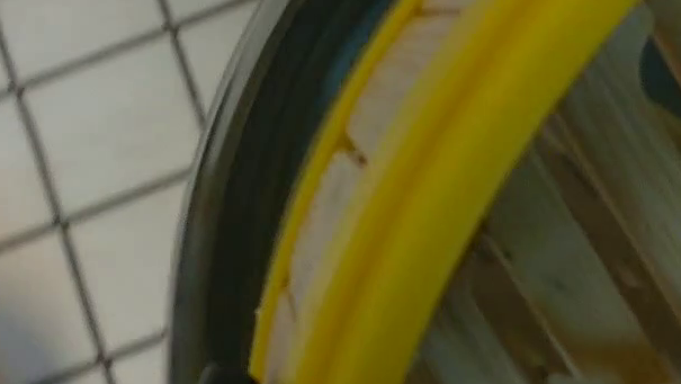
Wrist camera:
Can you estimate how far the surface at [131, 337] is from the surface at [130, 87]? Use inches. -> About 2.7 inches.
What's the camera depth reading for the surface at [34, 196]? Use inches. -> That's 10.9 inches.
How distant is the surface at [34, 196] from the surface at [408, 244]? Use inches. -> About 8.7 inches, straight-line.
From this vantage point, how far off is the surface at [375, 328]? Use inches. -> Its depth is about 3.0 inches.
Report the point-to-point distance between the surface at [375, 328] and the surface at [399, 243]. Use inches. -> 0.3 inches
